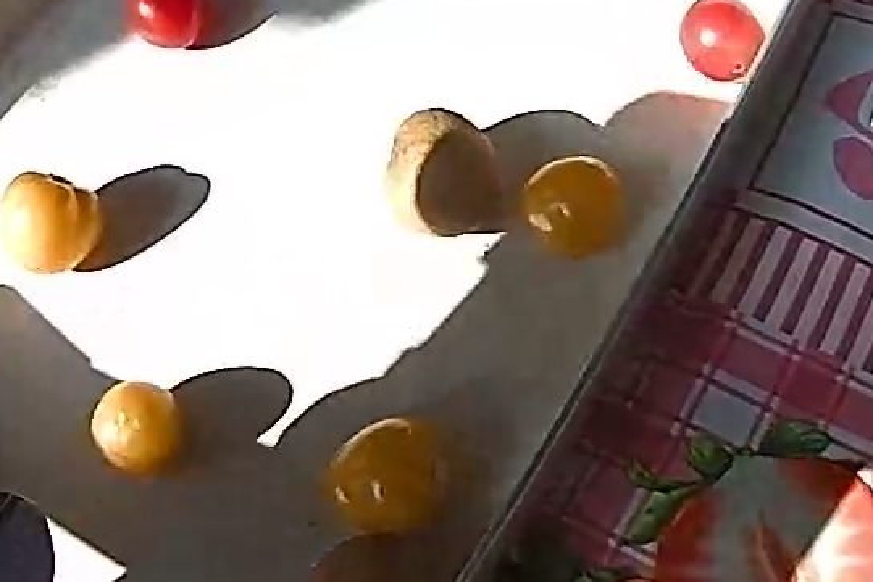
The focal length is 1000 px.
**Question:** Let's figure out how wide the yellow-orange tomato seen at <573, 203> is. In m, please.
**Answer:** 0.021 meters.

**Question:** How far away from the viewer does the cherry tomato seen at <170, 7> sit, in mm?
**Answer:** 252 millimeters.

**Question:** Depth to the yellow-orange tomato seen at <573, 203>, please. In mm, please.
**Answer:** 207 millimeters.

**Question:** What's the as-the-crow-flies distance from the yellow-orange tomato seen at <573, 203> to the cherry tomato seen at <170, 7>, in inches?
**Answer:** 4.8 inches.

